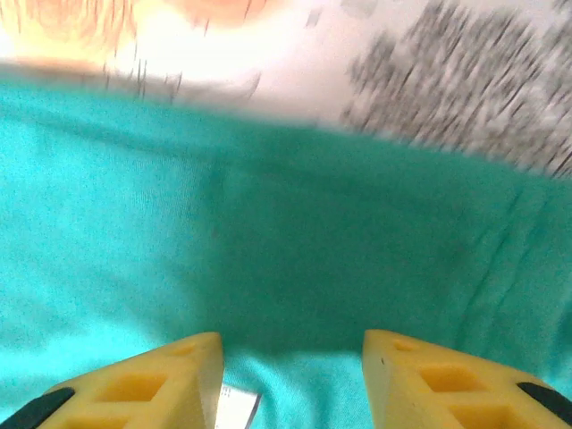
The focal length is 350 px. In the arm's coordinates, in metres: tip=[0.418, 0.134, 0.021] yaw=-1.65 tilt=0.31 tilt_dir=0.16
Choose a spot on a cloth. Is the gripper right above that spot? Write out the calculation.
Cloth: at (295, 259)
Where the gripper would land: (294, 337)
Gap right in the picture ~ 0.001 m
Gap up in the picture ~ 0.023 m
Picture right, in the arm's axes = (cos(yaw), sin(yaw)) = (cos(-1.65), sin(-1.65)) = (-0.079, -0.997)
Picture up, in the arm's axes = (-sin(yaw), cos(yaw)) = (0.997, -0.079)
Move = gap right * picture right + gap up * picture up = 0.001 * (-0.079, -0.997) + 0.023 * (0.997, -0.079) = (0.023, -0.003) m
Goal = tip + move = (0.418, 0.134) + (0.023, -0.003) = (0.441, 0.131) m
Distance to move = sqrt(0.023**2 + (-0.003)**2) = 0.023 m
Lined up (within 0.02 m)? 0.023 >= 0.02, so no
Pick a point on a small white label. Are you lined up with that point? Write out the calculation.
Small white label: at (237, 407)
Where the gripper would land: (294, 337)
Gap right in the picture ~ -0.017 m
Gap up in the picture ~ -0.023 m
Picture right, in the arm's axes = (cos(yaw), sin(yaw)) = (cos(-1.65), sin(-1.65)) = (-0.079, -0.997)
Picture up, in the arm's axes = (-sin(yaw), cos(yaw)) = (0.997, -0.079)
Move = gap right * picture right + gap up * picture up = -0.017 * (-0.079, -0.997) + (-0.023) * (0.997, -0.079) = (-0.022, 0.019) m
Goal = tip + move = (0.418, 0.134) + (-0.022, 0.019) = (0.396, 0.153) m
Distance to move = sqrt((-0.022)**2 + 0.019**2) = 0.029 m
Lined up (within 0.02 m)? 0.029 >= 0.02, so no
